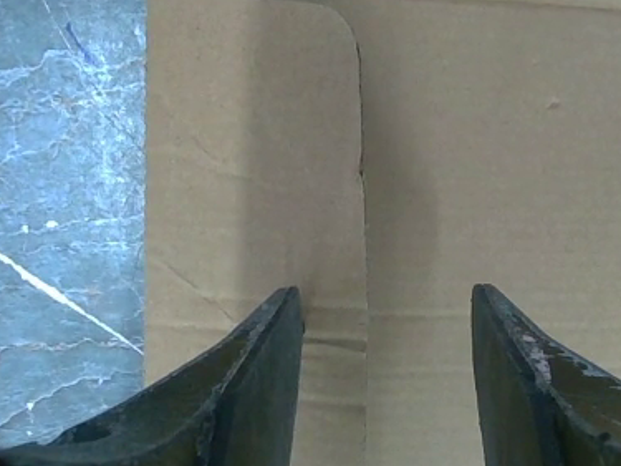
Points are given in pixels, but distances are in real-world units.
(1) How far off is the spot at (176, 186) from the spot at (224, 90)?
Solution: About 0.027 m
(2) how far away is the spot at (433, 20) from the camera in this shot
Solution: About 0.164 m
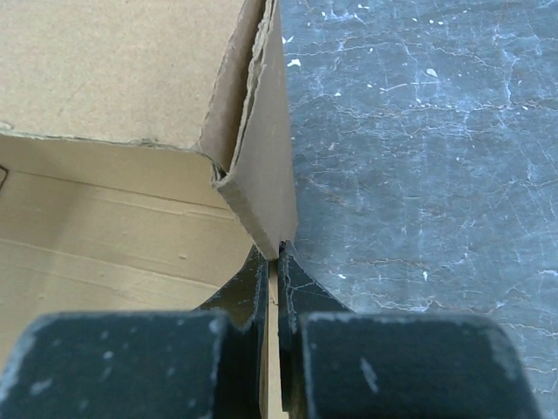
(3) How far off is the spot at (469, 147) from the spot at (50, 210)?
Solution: About 0.327 m
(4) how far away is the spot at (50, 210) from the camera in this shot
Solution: About 0.261 m
